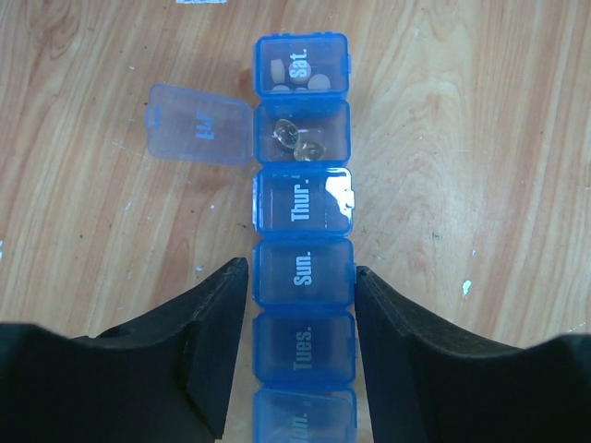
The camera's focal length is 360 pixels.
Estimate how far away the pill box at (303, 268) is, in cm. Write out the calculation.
Physical size ≈ 2.5 cm
Edges: (303, 239), (303, 305)
Apparent size = 305 - 239 = 66 px
Depth = focal length × physical size / apparent size = 360 × 2.5 / 66 = 13.6 cm
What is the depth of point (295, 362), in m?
0.135
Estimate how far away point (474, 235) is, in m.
0.159
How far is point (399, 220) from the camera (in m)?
0.162
